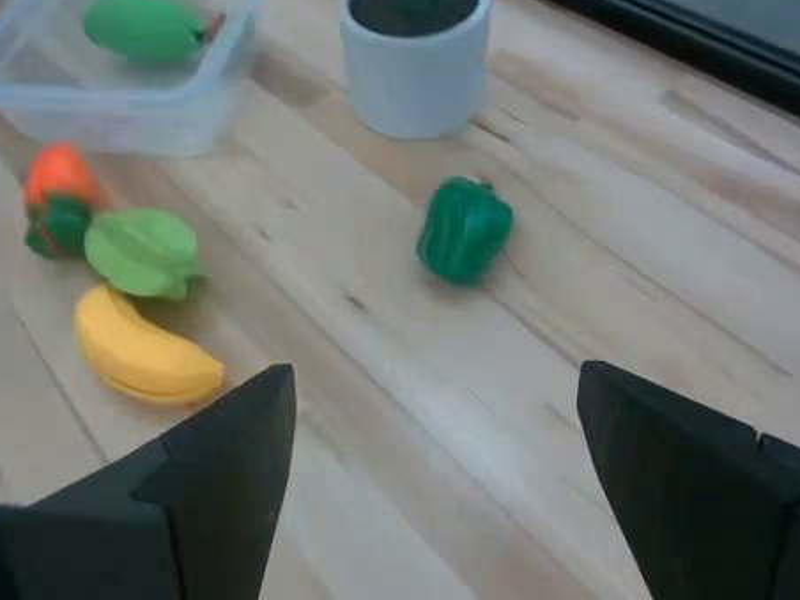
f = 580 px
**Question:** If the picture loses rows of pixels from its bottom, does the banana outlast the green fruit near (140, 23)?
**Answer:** no

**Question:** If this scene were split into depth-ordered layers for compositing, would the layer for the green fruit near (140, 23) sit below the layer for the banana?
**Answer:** yes

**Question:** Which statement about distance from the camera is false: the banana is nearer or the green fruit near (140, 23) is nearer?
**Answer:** the green fruit is nearer

